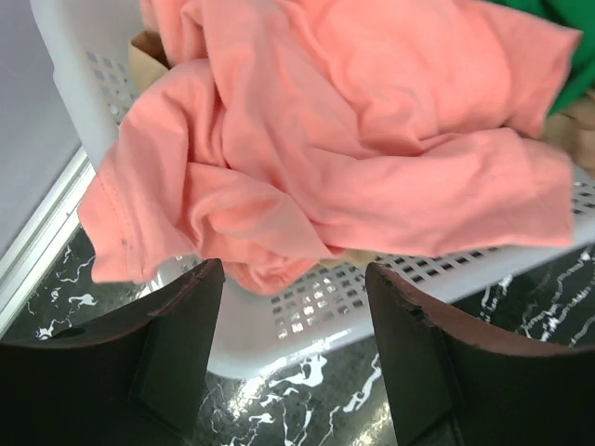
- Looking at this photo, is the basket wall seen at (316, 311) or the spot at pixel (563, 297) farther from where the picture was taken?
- the spot at pixel (563, 297)
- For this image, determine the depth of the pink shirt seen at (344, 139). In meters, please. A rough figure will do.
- 0.24 meters
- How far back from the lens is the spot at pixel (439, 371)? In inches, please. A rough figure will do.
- 3 inches
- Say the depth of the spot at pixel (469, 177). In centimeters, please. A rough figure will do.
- 24 centimeters
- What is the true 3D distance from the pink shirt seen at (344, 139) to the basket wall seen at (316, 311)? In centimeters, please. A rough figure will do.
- 12 centimeters
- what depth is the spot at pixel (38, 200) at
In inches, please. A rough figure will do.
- 12 inches
